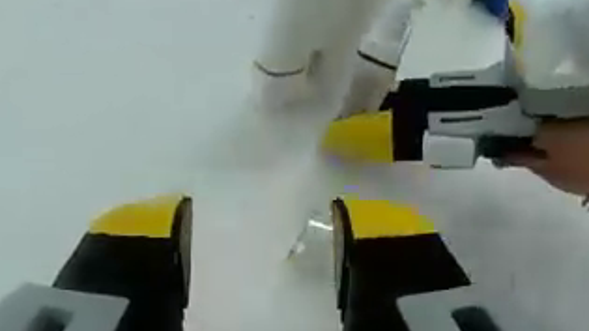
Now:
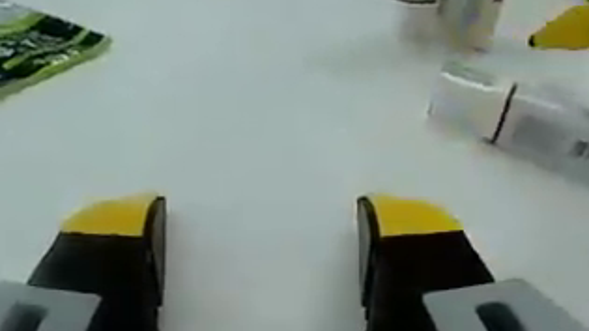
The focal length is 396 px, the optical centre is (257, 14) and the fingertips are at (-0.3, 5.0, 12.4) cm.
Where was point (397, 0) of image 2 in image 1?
[262, 71]
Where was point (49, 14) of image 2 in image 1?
out of view
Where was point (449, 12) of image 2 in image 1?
[321, 72]
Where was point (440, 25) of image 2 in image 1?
[309, 87]
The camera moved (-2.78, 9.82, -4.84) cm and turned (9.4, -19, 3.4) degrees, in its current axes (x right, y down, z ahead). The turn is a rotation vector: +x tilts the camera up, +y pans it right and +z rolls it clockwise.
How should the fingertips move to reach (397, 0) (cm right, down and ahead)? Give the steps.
Same point in image 1: (262, 71)
Lens distortion: small
Corrected for the turn = (262, 71) rotated by (-9.4, 19, -3.4) degrees = (408, 142)
Shift in y = 142 - 0 = 142 px
Pixels from centre = 142 - 14 = 128 px
Depth = (focal length * move down - pixels from centre * move ahead) / shift = (396 * 9.82 - 128 * (-4.84)) / 142 = (3888.72 - (-619.52)) / 142 = 4508.24 / 142 = 31.7 cm
Right of the camera ≈ 11.8 cm
Down from the camera ≈ -1.2 cm
From the fingertips = (right, down, depth) - fingertips = (11.8, -1.2, 31.7) - (-0.3, 5.0, 12.4) = (12.1, -6.2, 19.3) cm
Would the fingertips close on that exact spot? no
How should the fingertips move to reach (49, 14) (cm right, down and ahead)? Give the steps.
Same point in image 1: out of view, so can't triangulate
Depth by eye ≈ 28.6 cm
Right of the camera ≈ -16.6 cm
Down from the camera ≈ -0.1 cm
From the fingertips = (right, down, depth) - fingertips = (-16.6, -0.1, 28.6) - (-0.3, 5.0, 12.4) = (-16.3, -5.1, 16.2) cm
Would the fingertips close on that exact spot? no
